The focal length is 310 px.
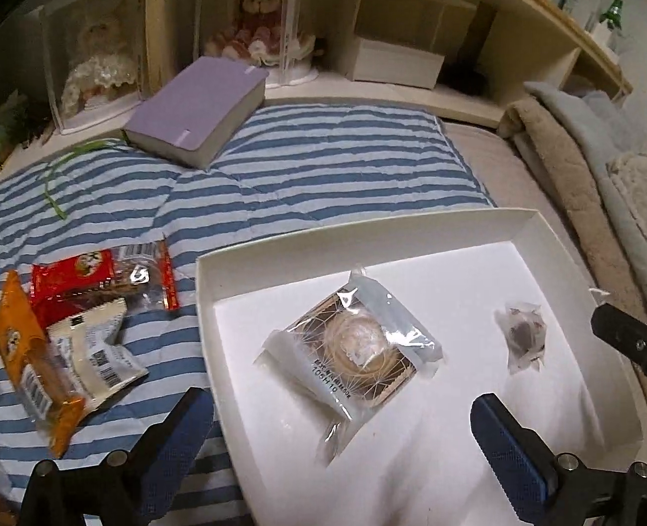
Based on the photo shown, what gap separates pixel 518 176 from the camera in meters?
0.351

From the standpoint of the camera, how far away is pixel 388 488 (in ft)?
0.414

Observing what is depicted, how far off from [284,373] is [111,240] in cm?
14.0

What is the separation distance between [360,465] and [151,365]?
11.9cm

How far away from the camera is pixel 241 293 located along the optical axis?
0.178 m

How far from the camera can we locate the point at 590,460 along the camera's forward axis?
141mm

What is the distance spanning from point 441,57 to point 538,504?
0.520m

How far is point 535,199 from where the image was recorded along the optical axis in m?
0.331

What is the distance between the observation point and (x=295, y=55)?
330 mm

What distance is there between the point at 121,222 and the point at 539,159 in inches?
21.15

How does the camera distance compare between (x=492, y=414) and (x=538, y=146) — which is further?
(x=538, y=146)

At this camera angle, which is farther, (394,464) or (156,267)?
(156,267)

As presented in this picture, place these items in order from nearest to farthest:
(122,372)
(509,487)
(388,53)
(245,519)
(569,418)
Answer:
(509,487)
(245,519)
(122,372)
(569,418)
(388,53)

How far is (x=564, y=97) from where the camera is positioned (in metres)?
0.355

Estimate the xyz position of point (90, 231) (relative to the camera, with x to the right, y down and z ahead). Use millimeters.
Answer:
(-158, -28, 173)

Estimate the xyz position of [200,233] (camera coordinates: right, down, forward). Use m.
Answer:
(-0.077, -0.020, 0.188)

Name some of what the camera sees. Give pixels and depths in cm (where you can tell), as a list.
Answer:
- wrapped round pastry (355,351)
- lilac book (196,109): 21.3 cm
- blue-striped quilt (291,166): 23.5 cm
- white box (565,256)

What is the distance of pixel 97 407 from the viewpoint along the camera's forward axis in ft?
0.393
